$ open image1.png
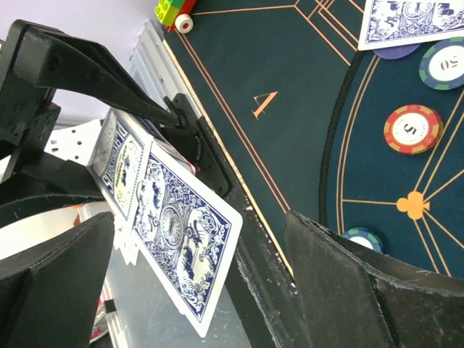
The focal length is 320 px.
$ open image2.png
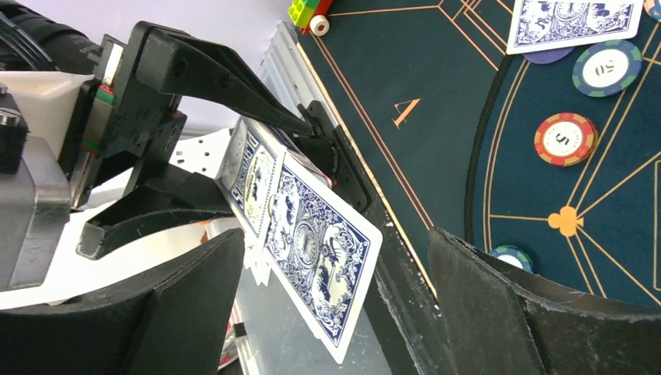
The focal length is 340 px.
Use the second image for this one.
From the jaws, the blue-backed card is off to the right as seen in the photo.
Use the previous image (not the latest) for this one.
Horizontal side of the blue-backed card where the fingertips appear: left
